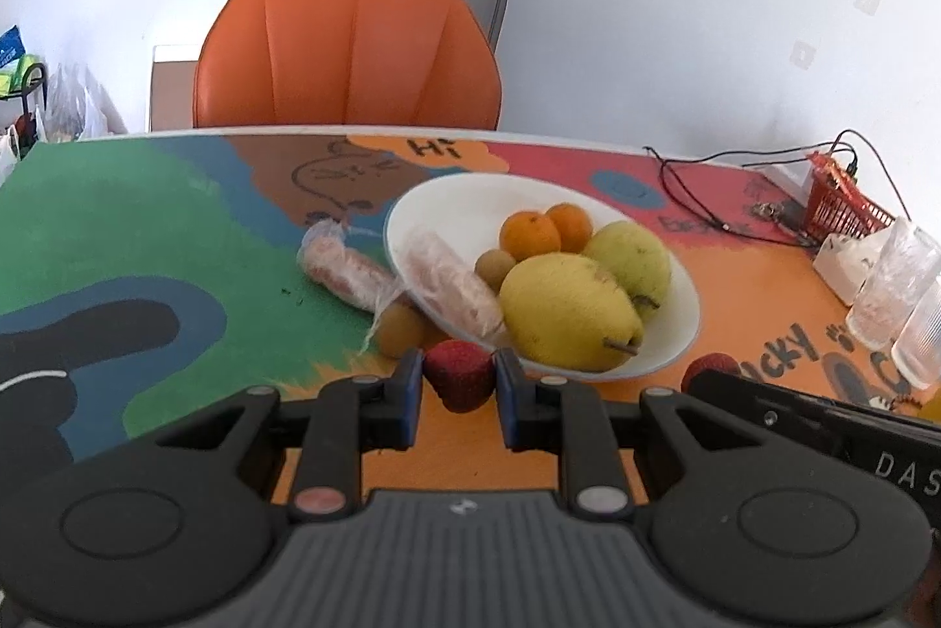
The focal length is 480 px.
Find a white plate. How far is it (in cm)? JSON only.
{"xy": [465, 209], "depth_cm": 34.1}
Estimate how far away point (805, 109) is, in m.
0.761
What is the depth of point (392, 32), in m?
0.709
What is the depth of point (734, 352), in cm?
30.7
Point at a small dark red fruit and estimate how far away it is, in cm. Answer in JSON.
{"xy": [458, 369], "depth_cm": 13.4}
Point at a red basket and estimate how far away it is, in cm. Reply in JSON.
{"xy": [836, 209], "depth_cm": 52.6}
